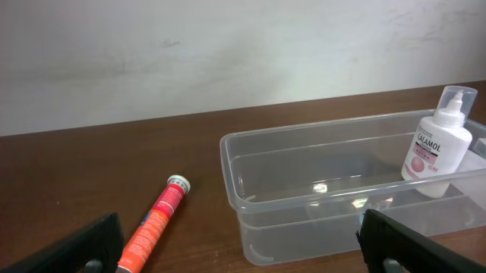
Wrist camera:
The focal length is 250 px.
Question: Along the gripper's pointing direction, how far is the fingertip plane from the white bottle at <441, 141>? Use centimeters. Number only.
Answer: 19.8

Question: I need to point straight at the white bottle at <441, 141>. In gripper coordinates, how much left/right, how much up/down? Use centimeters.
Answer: right 24.4 and down 6.4

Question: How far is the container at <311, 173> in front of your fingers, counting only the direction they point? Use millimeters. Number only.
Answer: 231

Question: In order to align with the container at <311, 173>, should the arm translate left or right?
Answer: right

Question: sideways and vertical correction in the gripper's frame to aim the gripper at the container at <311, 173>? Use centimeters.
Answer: right 9.9 and down 13.4

